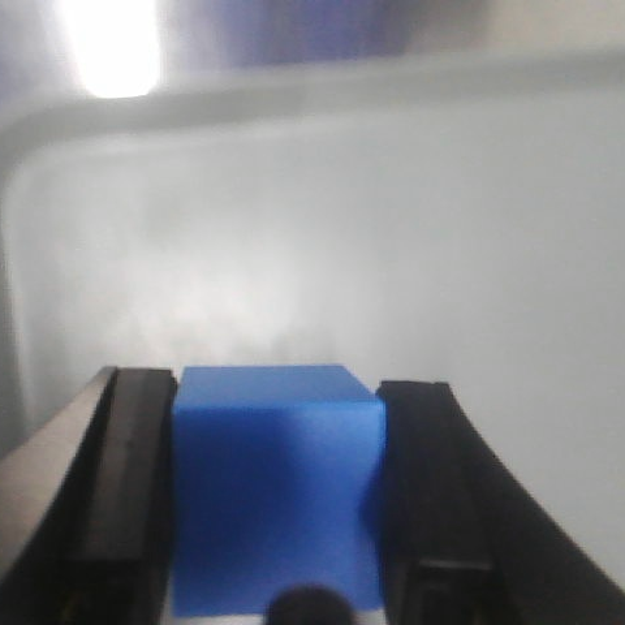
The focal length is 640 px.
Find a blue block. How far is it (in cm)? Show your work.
Location: (277, 445)
Endpoints: (175, 491), (379, 491)
Size in the image = 379 − 175 = 204 px
Physical size ≈ 3.2 cm
Distance = focal length × physical size / size in the image = 640 × 3.2 / 204 = 10.0 cm
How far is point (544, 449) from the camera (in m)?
0.209
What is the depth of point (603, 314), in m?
0.216
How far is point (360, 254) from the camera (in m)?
0.211
